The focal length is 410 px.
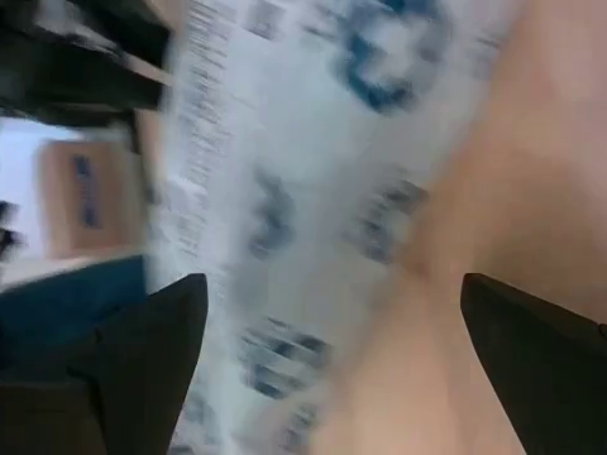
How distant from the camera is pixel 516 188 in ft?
0.326

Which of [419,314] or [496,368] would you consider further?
[419,314]

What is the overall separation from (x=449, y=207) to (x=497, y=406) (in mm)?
54

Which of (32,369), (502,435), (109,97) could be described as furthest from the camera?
(109,97)

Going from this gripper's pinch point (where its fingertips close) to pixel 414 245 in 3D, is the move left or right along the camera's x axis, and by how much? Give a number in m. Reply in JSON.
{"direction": "right", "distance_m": 0.022}

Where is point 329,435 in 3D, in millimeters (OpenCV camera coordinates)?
(10, 82, 161)

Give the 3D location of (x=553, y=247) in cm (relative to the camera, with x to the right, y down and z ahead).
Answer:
(5.8, 0.5, 9.4)

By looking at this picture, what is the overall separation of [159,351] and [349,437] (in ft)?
0.337

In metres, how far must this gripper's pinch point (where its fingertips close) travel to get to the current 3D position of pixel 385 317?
0.031

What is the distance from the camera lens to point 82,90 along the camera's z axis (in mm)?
149

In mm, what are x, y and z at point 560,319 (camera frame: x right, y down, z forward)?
(49, 17, 77)

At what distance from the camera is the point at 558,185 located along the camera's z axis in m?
0.092

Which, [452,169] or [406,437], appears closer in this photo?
[452,169]

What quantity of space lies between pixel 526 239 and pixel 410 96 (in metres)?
0.047

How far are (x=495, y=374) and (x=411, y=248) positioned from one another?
0.043 m

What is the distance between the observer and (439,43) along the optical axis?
10.3 cm

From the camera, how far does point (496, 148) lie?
0.102 m

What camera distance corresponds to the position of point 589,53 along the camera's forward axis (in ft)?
0.280

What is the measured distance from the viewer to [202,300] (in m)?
0.102

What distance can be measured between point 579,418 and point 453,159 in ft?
0.218

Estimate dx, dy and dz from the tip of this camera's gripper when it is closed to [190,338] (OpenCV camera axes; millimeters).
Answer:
(-37, 6, -17)

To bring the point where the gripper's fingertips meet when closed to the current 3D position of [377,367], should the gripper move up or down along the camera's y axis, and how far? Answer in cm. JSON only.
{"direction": "down", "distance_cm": 2.9}

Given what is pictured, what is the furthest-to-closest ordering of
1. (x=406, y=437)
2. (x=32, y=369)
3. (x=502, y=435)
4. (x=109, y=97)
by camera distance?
(x=109, y=97) > (x=406, y=437) > (x=502, y=435) > (x=32, y=369)

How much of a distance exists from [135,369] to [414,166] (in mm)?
86

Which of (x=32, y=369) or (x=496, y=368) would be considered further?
(x=496, y=368)

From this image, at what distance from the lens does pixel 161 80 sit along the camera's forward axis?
0.547 ft

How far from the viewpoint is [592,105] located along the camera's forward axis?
8.6cm
